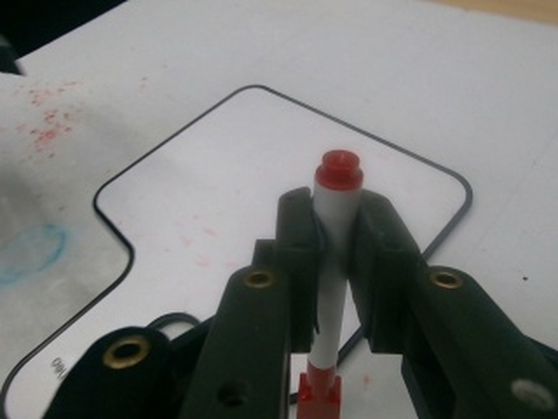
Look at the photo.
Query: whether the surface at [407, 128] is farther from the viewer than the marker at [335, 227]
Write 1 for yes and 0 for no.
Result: 1
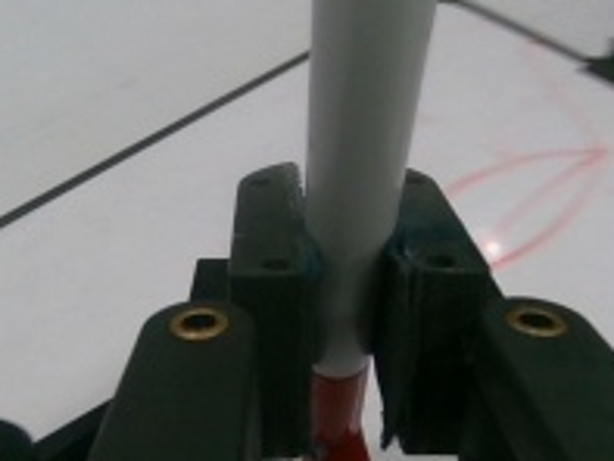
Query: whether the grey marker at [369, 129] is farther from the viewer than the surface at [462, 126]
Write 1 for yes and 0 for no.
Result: 0
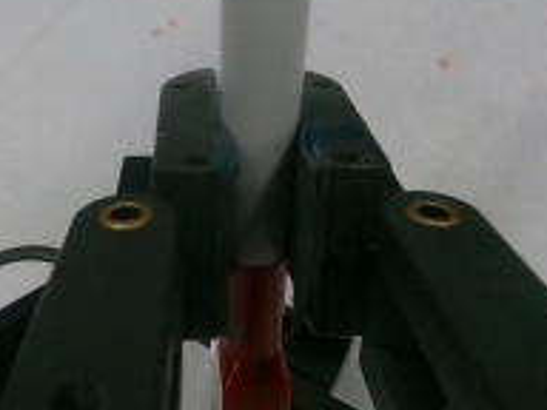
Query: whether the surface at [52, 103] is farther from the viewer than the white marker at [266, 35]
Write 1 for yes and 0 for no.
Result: 1
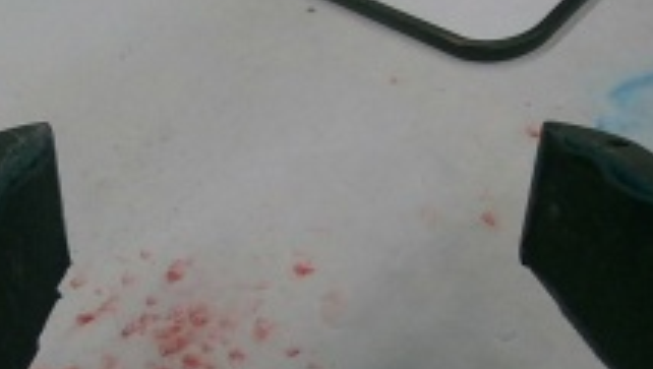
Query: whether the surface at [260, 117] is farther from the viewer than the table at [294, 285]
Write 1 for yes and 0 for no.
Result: 1
